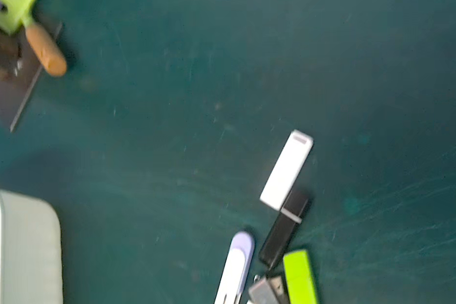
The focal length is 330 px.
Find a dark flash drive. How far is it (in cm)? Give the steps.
Pixel: (295, 204)
Opposite edges: (265, 264), (303, 192)
Size in the image = √((303 - 265)² + (264 - 192)²) = 81 px
Physical size ≈ 5.9 cm
Distance = focal length · physical size / size in the image = 330 · 5.9 / 81 = 24.0 cm
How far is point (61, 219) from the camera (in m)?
0.36
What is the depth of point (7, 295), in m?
0.28
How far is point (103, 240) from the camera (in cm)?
32.8
